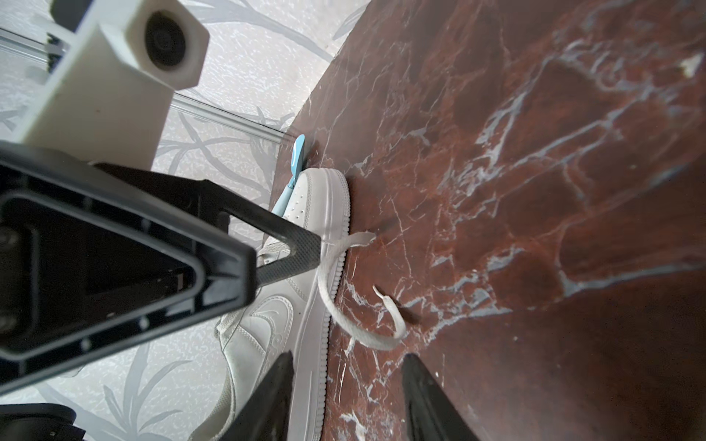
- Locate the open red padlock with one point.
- I don't see the open red padlock anywhere in the frame.
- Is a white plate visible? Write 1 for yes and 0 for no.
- 0
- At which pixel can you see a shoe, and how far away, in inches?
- (267, 324), 8.9 inches
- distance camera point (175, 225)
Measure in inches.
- Point (175, 225) sits 2.7 inches from the camera.
